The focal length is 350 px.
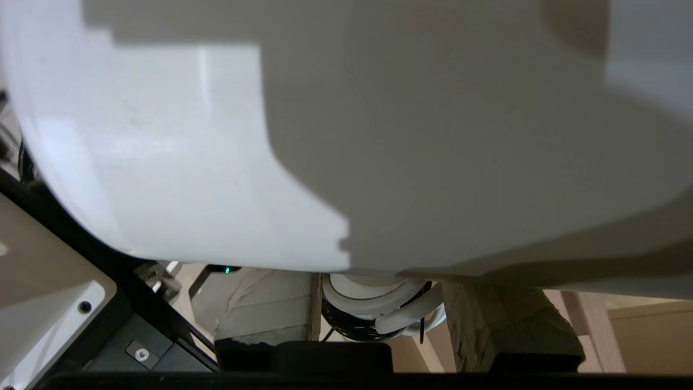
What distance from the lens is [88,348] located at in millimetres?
290

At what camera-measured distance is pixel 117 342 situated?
11.72 inches

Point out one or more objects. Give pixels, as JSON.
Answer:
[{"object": "barrel", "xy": [379, 135]}]

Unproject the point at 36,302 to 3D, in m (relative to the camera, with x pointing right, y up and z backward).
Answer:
(-0.235, -0.081, -0.267)

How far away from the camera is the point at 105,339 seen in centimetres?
29.5

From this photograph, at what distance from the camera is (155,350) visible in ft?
1.003

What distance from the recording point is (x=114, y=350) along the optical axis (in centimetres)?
29.7

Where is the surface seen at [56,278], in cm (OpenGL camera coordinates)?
(-23.0, -6.6, -27.9)

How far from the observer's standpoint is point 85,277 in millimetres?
292

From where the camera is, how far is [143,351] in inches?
11.94

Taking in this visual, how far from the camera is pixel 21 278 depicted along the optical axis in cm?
26.4

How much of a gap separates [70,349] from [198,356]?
0.319 feet
